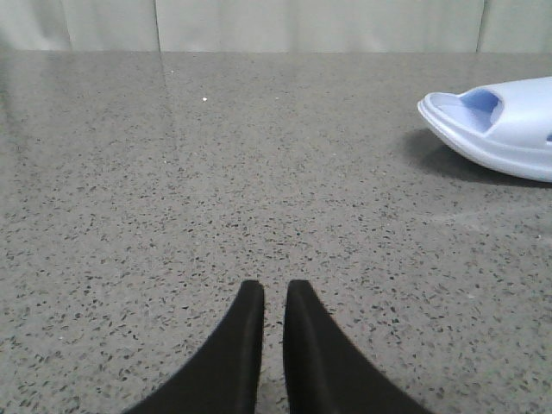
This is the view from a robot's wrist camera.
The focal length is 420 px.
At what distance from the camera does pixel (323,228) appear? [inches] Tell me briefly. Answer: The z-distance from the camera to pixel (323,228) is 9.6 in.
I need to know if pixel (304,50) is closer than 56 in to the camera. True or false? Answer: True.
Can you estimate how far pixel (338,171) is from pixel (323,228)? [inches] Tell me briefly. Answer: From pixel (323,228) to pixel (338,171) it is 2.7 in.
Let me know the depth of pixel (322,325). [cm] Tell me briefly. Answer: From where the picture was taken, pixel (322,325) is about 8.8 cm away.
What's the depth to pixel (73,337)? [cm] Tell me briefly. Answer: The distance from the camera to pixel (73,337) is 17.8 cm.
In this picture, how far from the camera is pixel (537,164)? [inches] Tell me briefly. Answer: The estimated depth of pixel (537,164) from the camera is 10.4 in.
